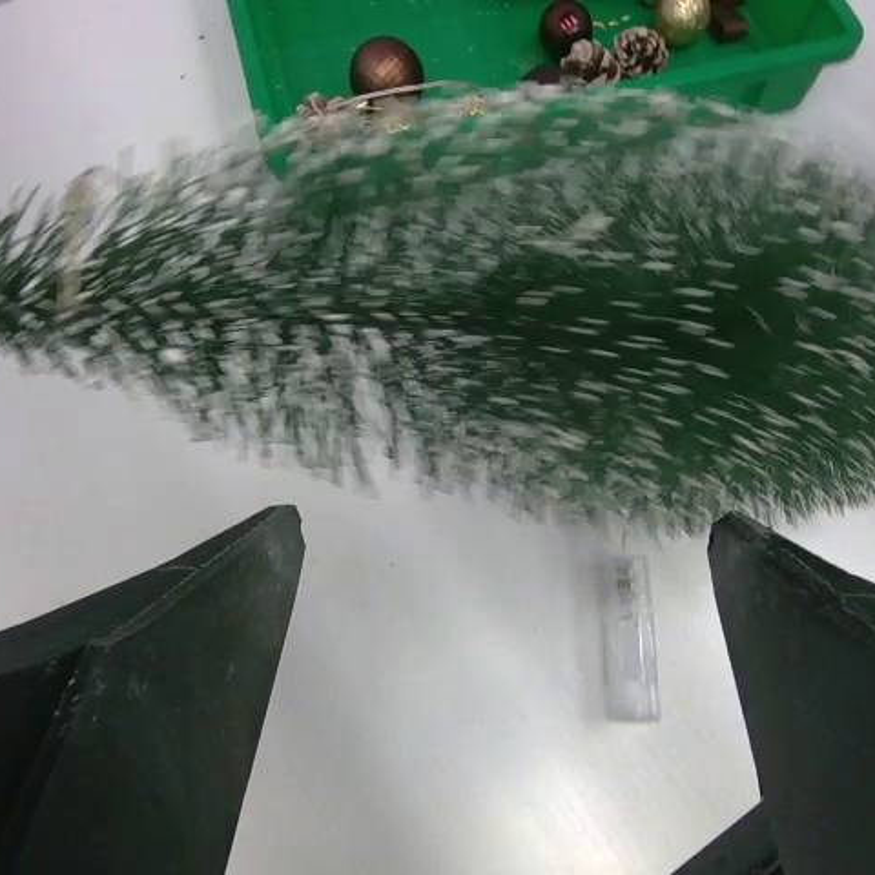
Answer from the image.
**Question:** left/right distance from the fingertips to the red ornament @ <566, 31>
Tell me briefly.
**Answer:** 0.041 m right, more or less.

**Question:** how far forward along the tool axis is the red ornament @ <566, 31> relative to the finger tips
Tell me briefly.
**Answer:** Approx. 0.428 m.

